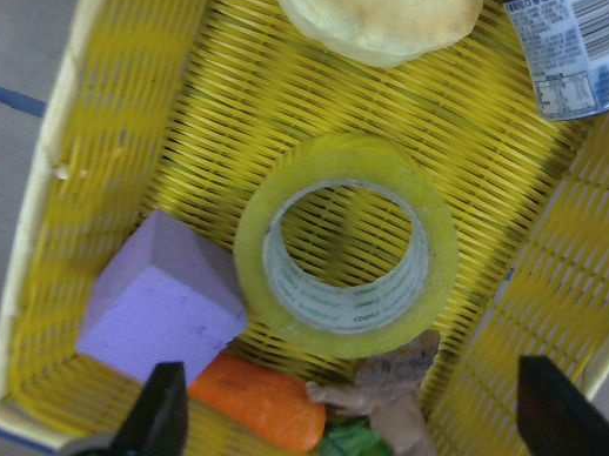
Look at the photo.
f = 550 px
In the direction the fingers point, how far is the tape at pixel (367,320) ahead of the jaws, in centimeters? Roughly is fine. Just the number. 13
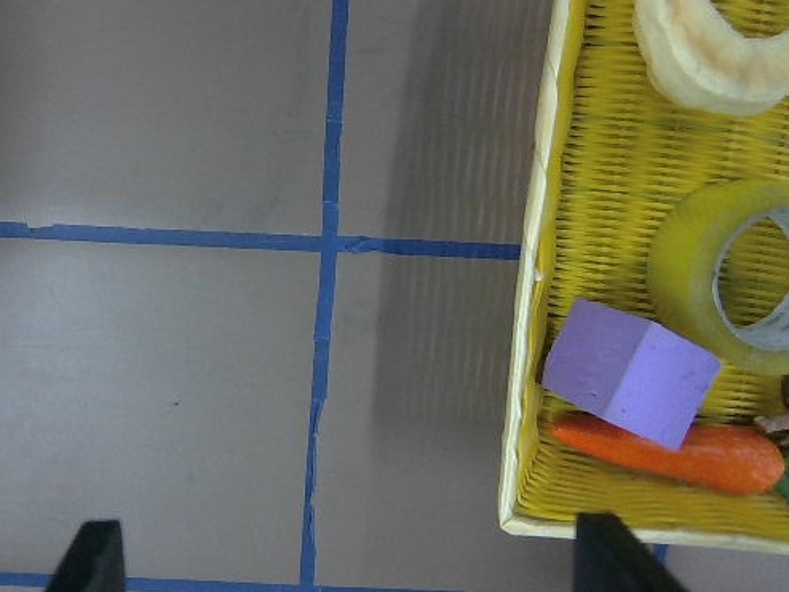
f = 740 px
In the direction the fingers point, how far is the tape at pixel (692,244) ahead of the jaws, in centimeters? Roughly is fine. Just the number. 28
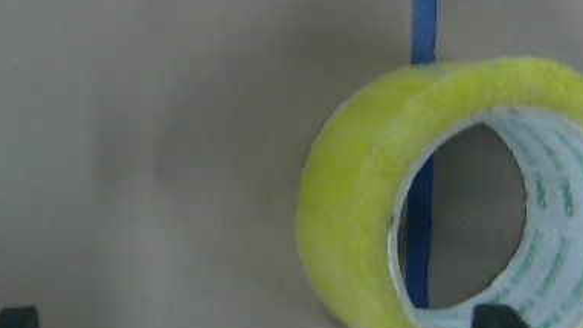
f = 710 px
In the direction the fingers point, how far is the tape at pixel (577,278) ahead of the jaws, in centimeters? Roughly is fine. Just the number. 8
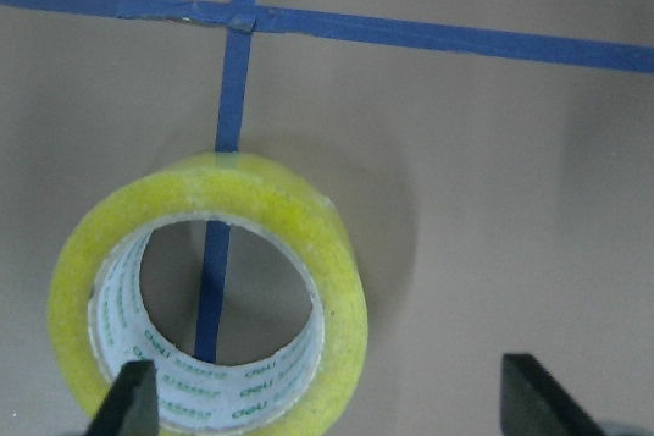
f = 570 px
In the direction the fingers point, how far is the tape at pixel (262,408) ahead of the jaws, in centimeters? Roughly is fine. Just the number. 5
